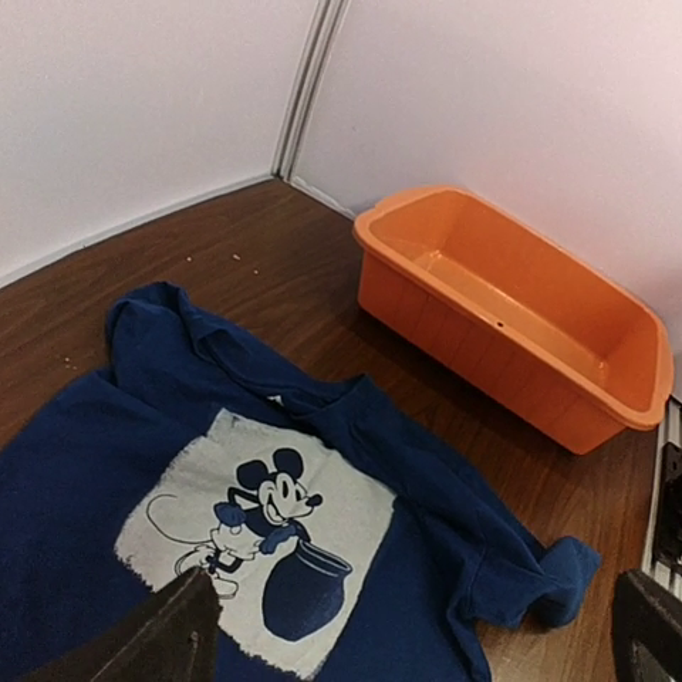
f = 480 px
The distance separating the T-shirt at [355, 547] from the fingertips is 26.9 centimeters.
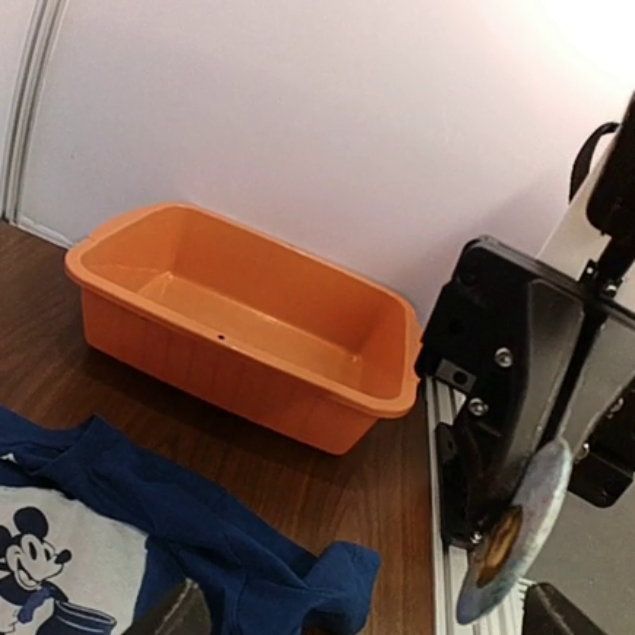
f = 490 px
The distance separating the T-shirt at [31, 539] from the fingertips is 32.1 centimeters.
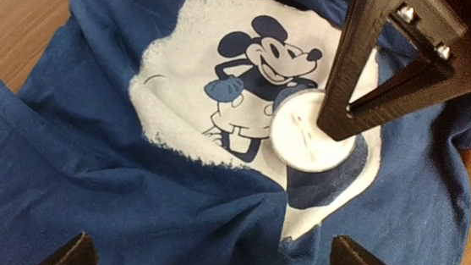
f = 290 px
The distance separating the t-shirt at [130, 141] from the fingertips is 10.3 centimeters.
